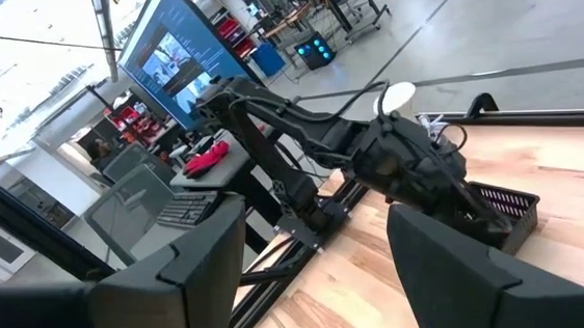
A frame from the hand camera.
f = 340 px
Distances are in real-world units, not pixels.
How far is the spot at 18,255 from the spot at 484,143? 5.58 meters.
Tell me how far into the scene the spot at 73,133 sits, measured from the camera. 4.61 meters.
i need the depth for the spot at 552,69 2.17 meters.
the spot at 18,255 vs the spot at 484,143, which is further away The spot at 18,255.
Measure the spot at 396,33 to the spot at 274,298, straight line. 4.30 meters.
What's the depth of the spot at 274,298 in this frame? 0.75 meters.
What distance is the spot at 557,191 from the camera at? 0.52 meters.
Could you estimate how far the spot at 396,33 is from the camera? 4.31 meters.
